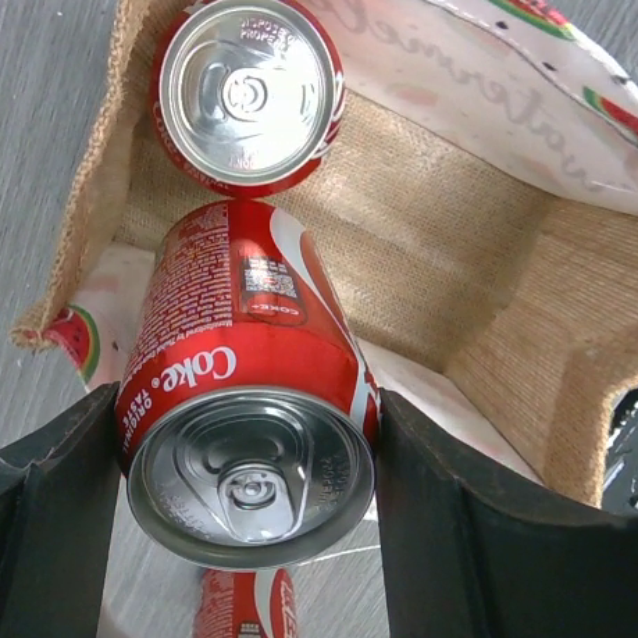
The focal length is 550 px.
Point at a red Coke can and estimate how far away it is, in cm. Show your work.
Location: (245, 622)
Edge pixels: (196, 617), (295, 617)
Size in pixels = 295 - 196 = 99 px
Physical size ≈ 5.9 cm
Depth = focal length · physical size / size in pixels = 550 · 5.9 / 99 = 32.8 cm
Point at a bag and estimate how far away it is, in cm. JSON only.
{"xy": [498, 207], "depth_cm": 28.6}
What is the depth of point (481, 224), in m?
0.291
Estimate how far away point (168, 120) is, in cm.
16.5
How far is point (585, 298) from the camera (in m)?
0.212
